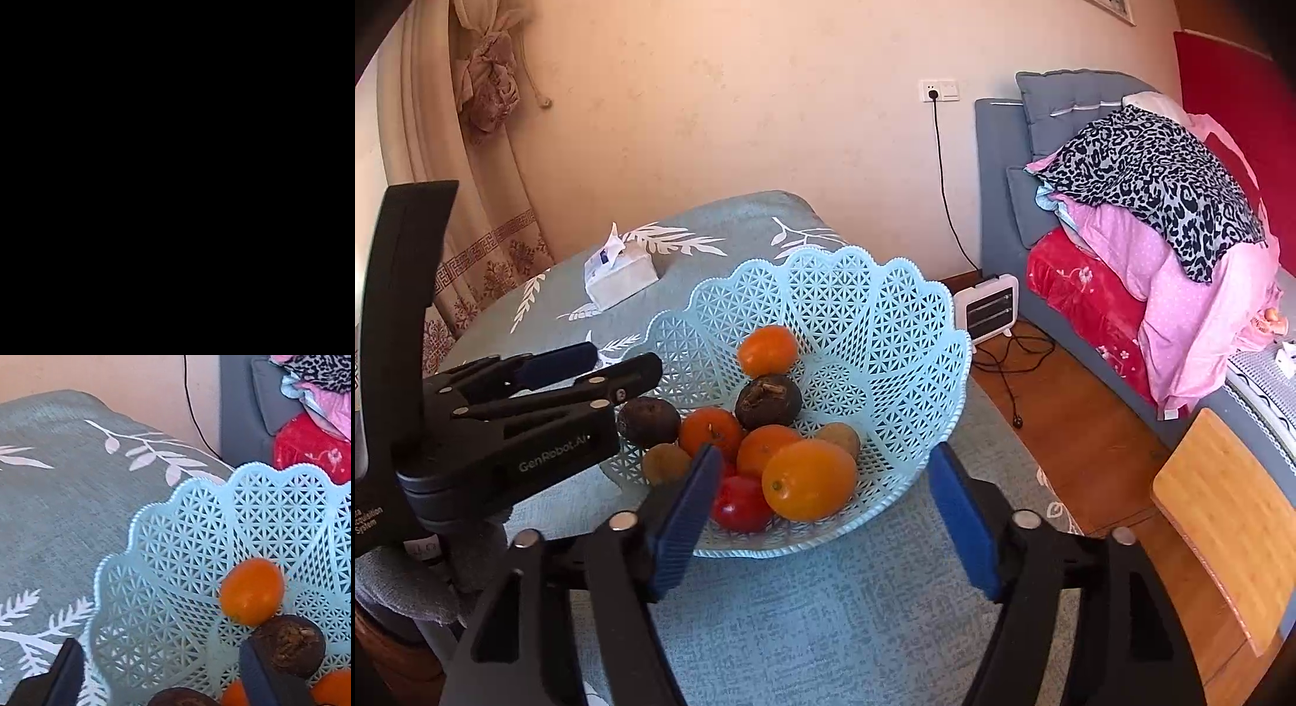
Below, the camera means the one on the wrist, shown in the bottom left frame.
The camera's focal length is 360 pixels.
- the orange at (251, 589)_width: 38 mm
- camera depth of the light blue lattice basket at (341, 530): 221 mm
